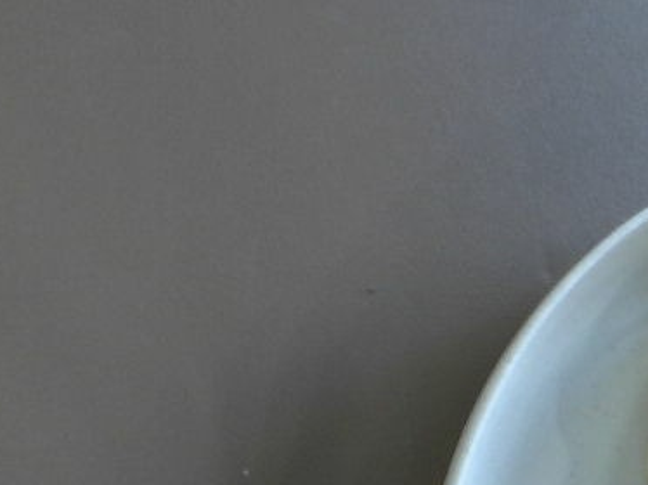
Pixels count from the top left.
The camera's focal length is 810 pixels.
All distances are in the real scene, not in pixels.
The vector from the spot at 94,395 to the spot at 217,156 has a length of 2.1 inches.
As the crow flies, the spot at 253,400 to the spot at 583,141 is 3.8 inches.
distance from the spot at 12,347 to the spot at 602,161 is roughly 5.3 inches
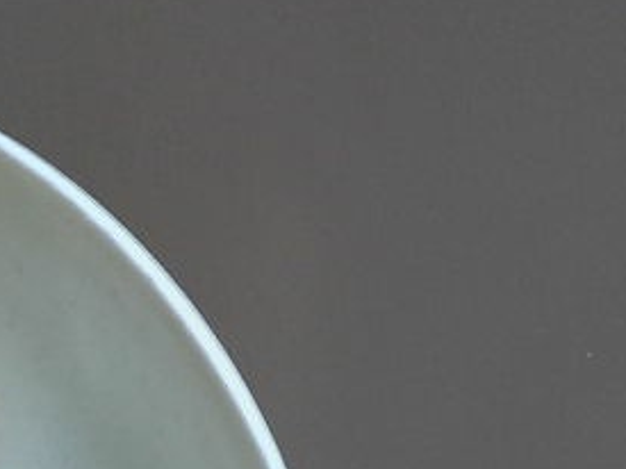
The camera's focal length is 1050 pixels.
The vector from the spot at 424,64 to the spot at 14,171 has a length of 6.3 inches.
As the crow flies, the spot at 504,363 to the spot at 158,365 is 6.3 inches.
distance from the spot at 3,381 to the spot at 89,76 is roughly 6.6 inches
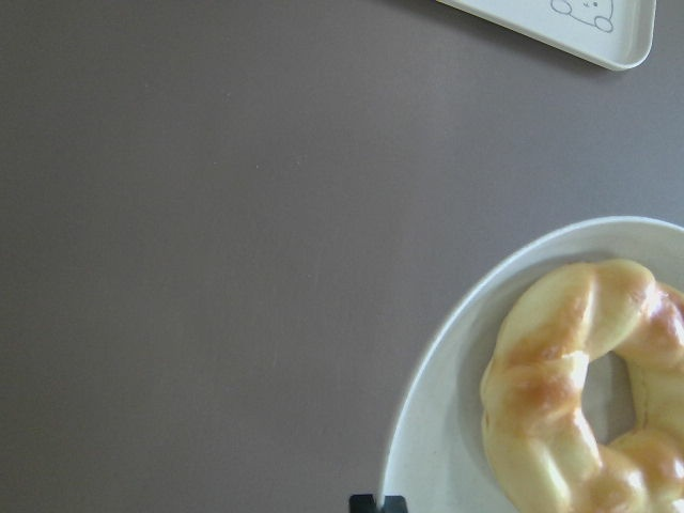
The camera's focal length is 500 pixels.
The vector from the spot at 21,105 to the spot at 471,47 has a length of 11.8 inches.
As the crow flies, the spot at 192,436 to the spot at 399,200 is 7.8 inches.
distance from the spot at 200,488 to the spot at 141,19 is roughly 11.2 inches
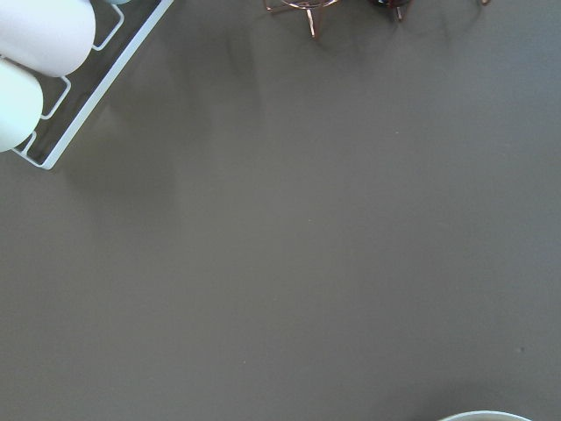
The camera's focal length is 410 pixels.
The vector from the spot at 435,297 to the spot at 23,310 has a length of 15.6 inches.
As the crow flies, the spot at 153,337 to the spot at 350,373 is 7.4 inches.
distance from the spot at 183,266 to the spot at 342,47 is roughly 10.7 inches
